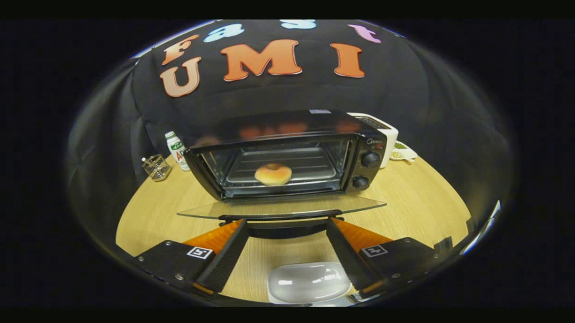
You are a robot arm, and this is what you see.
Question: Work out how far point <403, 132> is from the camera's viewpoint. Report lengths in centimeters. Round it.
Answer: 79 centimeters

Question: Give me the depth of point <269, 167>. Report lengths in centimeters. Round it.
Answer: 30 centimeters

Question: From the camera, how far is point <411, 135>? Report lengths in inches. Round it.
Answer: 32 inches

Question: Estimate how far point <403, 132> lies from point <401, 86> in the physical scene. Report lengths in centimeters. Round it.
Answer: 36 centimeters

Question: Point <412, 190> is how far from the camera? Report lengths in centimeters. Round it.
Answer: 31 centimeters

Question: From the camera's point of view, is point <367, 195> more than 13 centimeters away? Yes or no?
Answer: Yes

